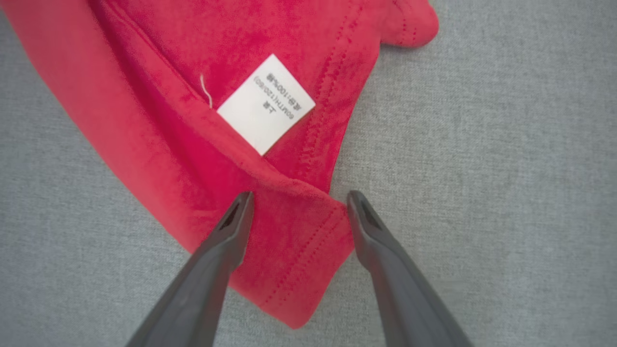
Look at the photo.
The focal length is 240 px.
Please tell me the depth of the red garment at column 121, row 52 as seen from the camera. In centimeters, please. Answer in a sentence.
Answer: The red garment at column 121, row 52 appears at a camera distance of 10.1 cm.
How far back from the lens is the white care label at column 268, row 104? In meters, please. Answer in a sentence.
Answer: The estimated depth of the white care label at column 268, row 104 from the camera is 0.096 m.
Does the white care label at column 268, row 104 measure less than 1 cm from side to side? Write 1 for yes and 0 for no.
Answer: 0
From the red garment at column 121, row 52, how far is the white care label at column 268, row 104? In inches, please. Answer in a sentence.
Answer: The red garment at column 121, row 52 and the white care label at column 268, row 104 sit about 2.8 in from each other.
